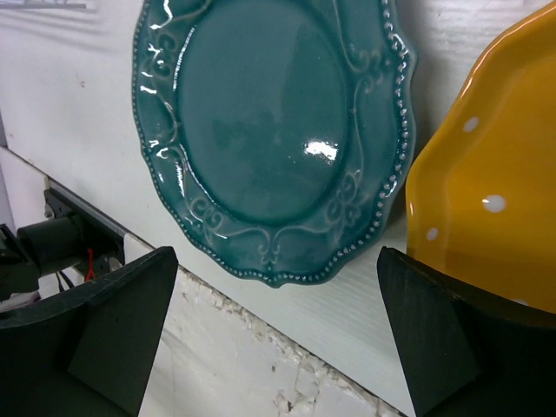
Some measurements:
viewer distance to the point at (146,332): 4.6 inches
estimated depth of the teal plate located at (279,130): 7.7 inches
the point at (16,314) or the yellow dotted plate located at (495,174) nearer camera: The point at (16,314)
farthest of the point at (71,353) and the point at (503,269): The point at (503,269)
the point at (457,380) depth from viewpoint: 3.3 inches
the point at (382,71) camera depth: 5.5 inches
the point at (375,321) range from camera: 7.7 inches
